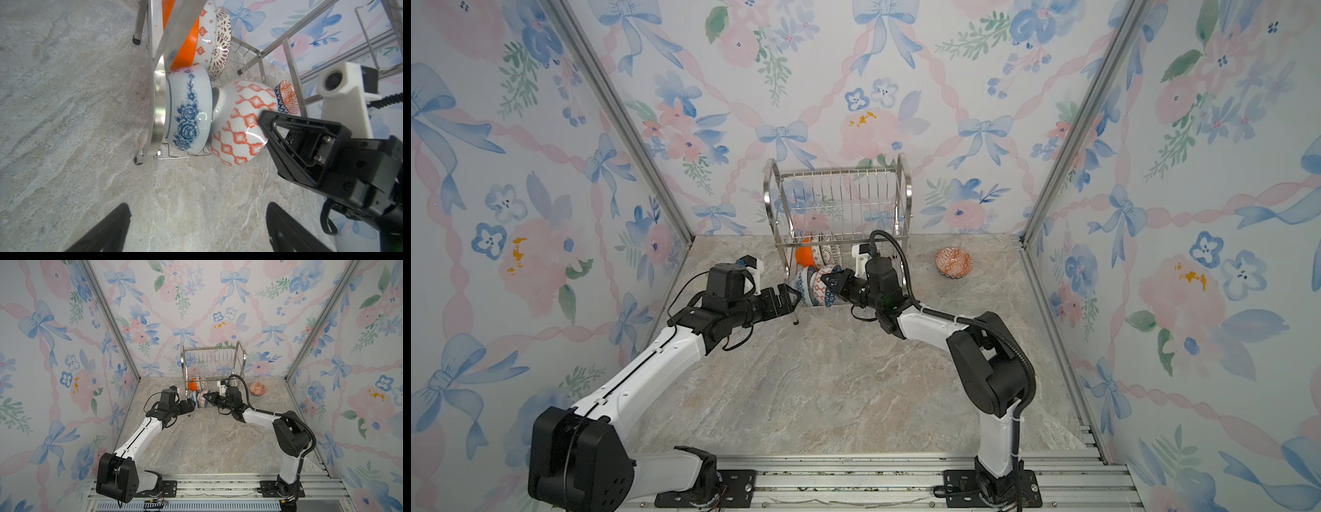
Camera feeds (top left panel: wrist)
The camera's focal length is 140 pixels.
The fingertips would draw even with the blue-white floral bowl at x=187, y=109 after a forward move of 8 cm.
